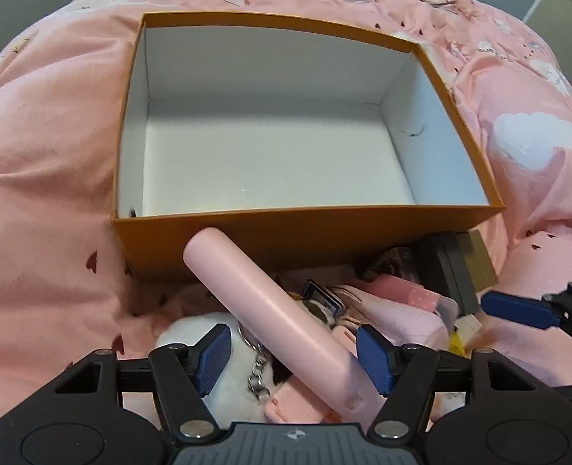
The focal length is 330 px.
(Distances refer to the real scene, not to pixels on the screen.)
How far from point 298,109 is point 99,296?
0.30 meters

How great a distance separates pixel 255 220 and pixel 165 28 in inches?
8.50

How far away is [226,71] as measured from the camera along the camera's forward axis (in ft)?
1.05

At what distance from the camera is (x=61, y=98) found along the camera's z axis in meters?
0.21

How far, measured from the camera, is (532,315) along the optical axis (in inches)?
6.29

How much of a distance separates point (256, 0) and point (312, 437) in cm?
64.4

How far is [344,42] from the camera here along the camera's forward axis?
0.31 metres

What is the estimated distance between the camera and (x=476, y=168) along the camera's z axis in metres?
0.26

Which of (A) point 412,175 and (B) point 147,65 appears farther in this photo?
(A) point 412,175

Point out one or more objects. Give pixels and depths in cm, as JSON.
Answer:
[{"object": "metal keychain", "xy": [255, 370], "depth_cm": 15.4}, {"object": "empty orange box", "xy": [294, 233], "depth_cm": 20.8}, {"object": "pink stick", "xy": [266, 308], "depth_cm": 15.2}]

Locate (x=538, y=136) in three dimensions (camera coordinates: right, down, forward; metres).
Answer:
(0.339, -0.137, 0.336)

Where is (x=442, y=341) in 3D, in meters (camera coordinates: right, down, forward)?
(0.101, 0.069, 0.187)

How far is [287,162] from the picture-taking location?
34.7 cm

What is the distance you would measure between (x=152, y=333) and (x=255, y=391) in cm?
10.2

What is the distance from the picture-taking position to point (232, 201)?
1.030 ft

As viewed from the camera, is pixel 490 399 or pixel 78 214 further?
pixel 78 214

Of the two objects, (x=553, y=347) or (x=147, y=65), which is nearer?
(x=553, y=347)

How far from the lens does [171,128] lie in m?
0.33
